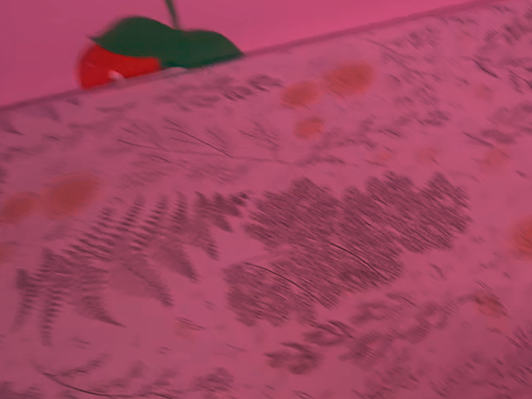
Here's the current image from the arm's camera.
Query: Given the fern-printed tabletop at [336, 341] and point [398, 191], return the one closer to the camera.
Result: It looks like the fern-printed tabletop at [336, 341] is nearer.
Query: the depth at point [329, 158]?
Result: Point [329, 158] sits about 37.1 cm away.
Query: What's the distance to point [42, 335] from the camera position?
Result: The camera is 35.9 cm from point [42, 335].
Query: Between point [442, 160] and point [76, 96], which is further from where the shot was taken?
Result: Looks like point [76, 96].
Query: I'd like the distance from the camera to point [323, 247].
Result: Estimated at 32.2 cm.
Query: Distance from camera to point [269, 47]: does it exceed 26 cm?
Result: Yes
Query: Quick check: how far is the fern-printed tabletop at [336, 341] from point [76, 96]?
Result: roughly 34.7 cm
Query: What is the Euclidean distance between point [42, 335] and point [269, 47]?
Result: I'd say 28.3 cm.
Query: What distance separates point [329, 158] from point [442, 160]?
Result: That's roughly 7.9 cm.
